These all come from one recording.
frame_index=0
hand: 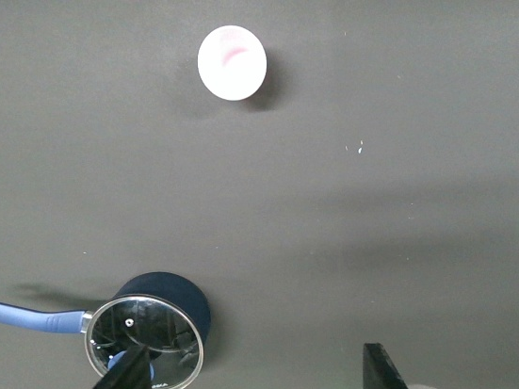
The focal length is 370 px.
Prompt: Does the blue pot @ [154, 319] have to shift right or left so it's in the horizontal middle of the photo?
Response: Right

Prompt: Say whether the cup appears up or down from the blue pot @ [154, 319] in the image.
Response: Up

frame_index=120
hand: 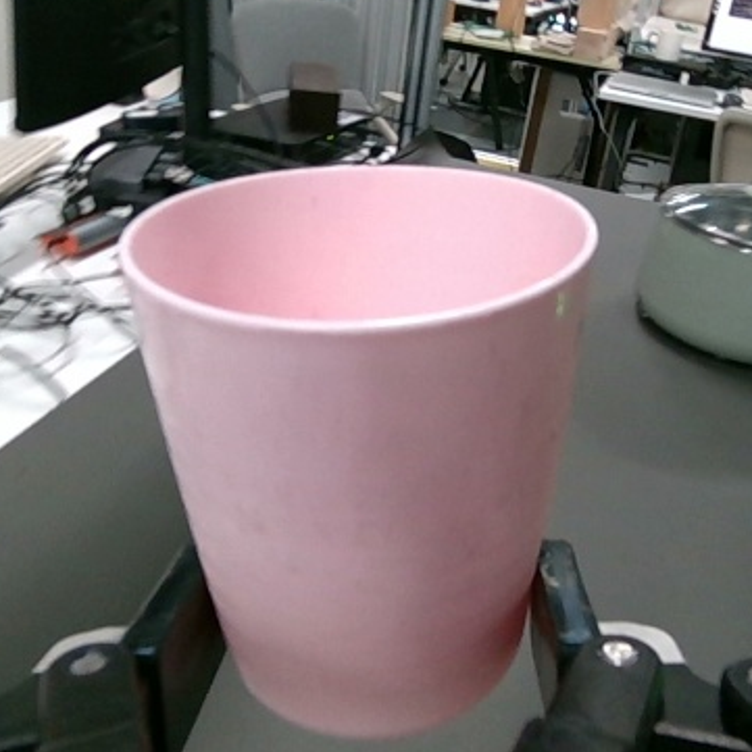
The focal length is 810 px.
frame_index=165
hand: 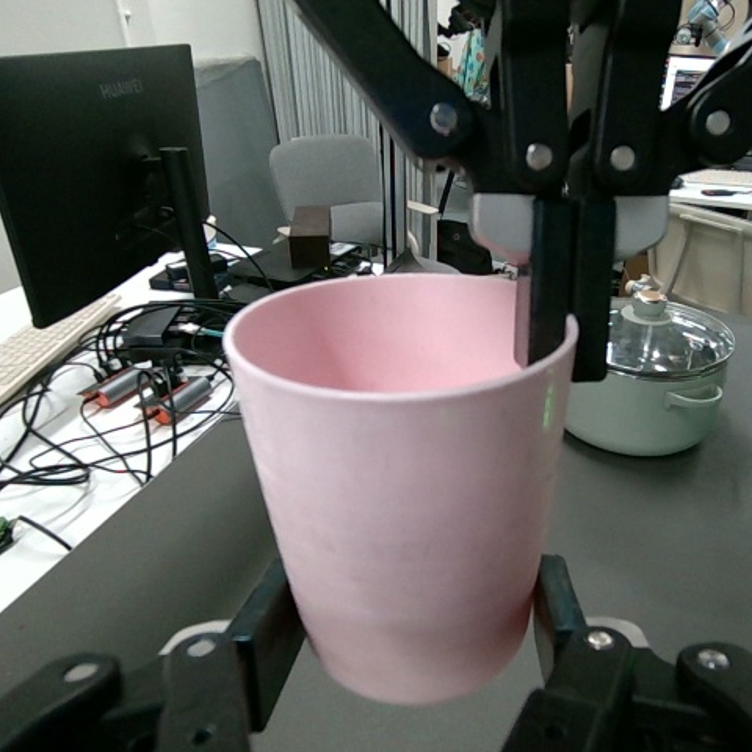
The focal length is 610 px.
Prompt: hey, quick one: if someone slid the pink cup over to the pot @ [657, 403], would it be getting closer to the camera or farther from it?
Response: Farther

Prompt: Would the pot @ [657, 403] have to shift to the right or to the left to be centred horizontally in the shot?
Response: Left

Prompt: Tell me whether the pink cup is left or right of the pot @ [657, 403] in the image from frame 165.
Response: Left

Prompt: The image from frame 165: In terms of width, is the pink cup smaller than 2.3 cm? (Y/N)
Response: N

